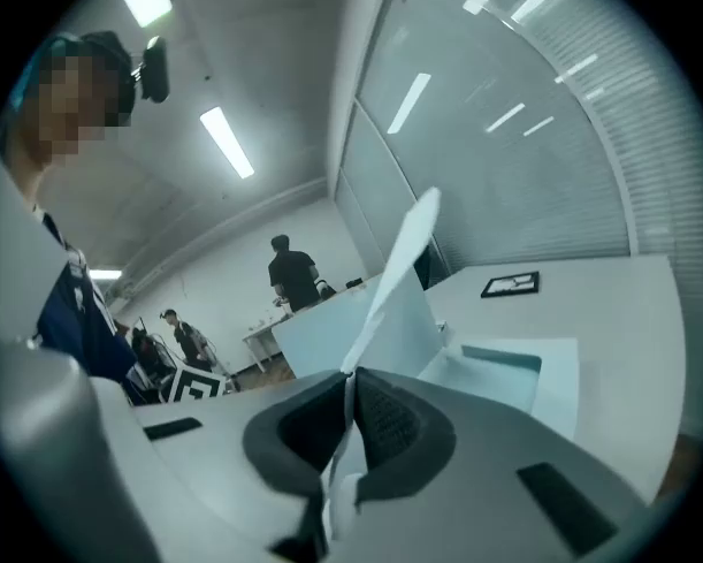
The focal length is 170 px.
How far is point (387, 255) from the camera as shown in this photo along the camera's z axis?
2095mm

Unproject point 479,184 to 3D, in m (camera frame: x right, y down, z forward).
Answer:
(0.611, -0.466, 0.659)

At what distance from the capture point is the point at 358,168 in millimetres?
1722

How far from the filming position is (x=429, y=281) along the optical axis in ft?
4.755

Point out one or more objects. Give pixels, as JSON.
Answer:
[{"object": "open folder", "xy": [556, 389]}]

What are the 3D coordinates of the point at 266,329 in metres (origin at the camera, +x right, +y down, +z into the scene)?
(-1.602, 0.907, 3.019)

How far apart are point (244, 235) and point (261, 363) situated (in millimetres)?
2579

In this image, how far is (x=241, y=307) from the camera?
10.047 ft

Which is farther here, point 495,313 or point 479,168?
point 479,168

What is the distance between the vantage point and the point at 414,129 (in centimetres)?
81.6

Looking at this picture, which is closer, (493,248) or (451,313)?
(451,313)

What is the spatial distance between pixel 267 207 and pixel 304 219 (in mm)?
731

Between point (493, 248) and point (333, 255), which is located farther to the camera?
point (333, 255)

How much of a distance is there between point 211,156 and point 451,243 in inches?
116.91

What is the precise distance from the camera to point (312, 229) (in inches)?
129.37

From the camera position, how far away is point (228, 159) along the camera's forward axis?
1.588m

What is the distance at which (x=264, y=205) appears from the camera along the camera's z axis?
9.086ft

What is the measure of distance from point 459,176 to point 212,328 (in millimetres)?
4317
